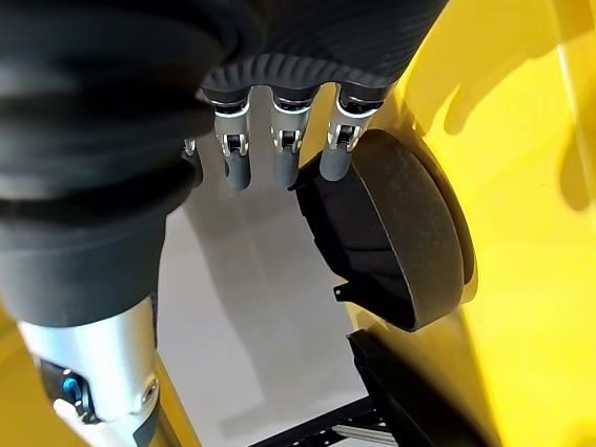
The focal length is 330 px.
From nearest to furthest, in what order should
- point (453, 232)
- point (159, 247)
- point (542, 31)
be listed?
point (159, 247), point (542, 31), point (453, 232)

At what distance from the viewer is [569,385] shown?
17.8 centimetres

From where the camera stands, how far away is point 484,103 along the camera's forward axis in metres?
0.17

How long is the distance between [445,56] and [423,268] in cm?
11.6

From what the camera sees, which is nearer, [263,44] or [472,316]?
[263,44]

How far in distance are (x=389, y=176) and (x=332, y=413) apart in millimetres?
557

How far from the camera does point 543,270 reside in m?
0.17

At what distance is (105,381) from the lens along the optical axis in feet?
0.23

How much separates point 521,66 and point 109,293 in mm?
168

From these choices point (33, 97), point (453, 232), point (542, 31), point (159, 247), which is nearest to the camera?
point (33, 97)

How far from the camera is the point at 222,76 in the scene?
84 millimetres

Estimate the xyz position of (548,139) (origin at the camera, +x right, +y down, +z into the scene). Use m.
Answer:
(0.100, -0.034, 0.143)

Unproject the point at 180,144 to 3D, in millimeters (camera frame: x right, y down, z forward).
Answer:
(-20, -14, 56)

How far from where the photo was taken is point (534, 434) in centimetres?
22.1

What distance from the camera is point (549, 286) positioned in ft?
0.55

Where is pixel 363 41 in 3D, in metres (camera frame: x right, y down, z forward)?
(0.015, -0.041, 0.078)

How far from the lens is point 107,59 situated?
0.04m

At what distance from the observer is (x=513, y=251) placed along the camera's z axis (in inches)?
7.21

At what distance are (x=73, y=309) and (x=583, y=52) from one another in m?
0.17

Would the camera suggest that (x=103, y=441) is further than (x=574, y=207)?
No

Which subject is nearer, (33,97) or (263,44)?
(33,97)

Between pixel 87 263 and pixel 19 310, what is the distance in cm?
1.7
